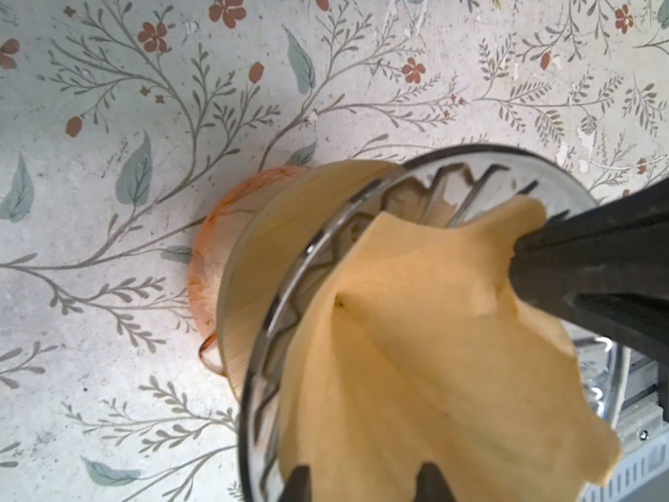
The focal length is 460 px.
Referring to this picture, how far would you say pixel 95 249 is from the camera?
0.218 meters

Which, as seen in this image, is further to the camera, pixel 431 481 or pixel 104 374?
pixel 104 374

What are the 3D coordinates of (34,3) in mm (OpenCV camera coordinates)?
(-121, -94, 191)

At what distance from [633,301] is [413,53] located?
0.191m

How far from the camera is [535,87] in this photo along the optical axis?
294 mm

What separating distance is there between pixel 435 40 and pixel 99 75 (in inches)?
6.91

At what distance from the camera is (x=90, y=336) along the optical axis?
224 mm

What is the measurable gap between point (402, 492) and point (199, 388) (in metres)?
0.151

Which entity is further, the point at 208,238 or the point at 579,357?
the point at 208,238

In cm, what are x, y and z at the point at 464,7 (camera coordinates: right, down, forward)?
(7.8, -13.5, 26.4)

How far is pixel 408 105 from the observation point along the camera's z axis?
0.862 ft

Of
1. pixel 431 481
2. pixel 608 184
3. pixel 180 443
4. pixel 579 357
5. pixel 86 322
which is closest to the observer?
pixel 431 481

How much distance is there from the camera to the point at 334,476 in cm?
11.8

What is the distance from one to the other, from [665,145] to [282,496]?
0.402m

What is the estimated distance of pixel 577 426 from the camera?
0.415ft

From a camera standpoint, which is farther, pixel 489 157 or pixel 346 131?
pixel 346 131

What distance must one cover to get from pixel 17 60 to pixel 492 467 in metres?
0.225

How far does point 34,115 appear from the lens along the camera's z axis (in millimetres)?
199

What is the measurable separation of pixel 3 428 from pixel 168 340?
7.4 cm

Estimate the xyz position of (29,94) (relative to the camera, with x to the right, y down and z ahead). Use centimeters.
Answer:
(-12.5, -6.1, 19.7)

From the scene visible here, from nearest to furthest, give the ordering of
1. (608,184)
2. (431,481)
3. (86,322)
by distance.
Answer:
(431,481)
(86,322)
(608,184)

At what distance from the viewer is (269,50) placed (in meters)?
0.228

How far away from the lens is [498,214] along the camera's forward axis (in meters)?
0.114
